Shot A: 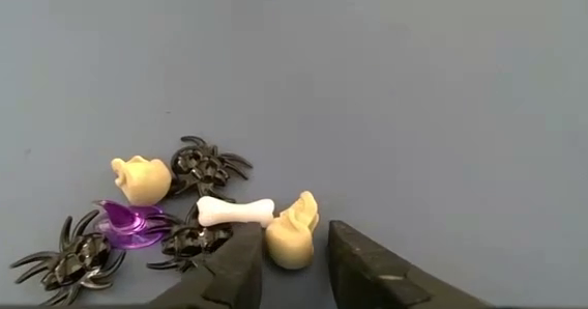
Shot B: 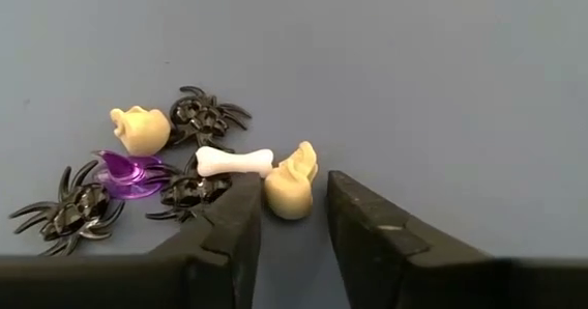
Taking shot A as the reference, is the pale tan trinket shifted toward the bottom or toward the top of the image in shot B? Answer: Toward the top
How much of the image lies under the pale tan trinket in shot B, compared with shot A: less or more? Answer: More
